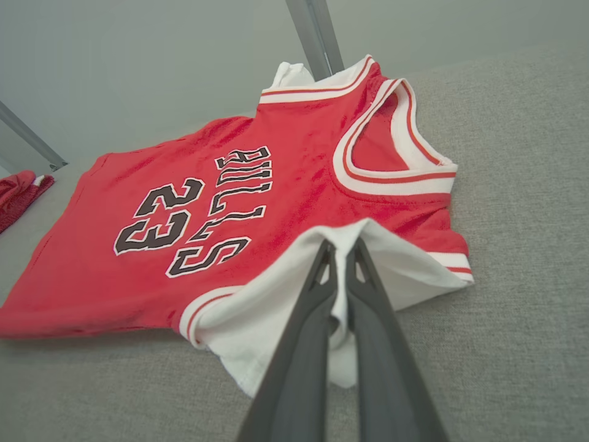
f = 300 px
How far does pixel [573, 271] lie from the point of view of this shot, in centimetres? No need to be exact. 14 cm.
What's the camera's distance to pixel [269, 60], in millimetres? 674 mm.
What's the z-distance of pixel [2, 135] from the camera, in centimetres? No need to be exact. 104 cm.
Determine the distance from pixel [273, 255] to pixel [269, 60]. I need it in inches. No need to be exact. 24 in.
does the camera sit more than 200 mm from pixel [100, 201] Yes.
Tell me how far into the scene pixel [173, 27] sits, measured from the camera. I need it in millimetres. 674 mm.
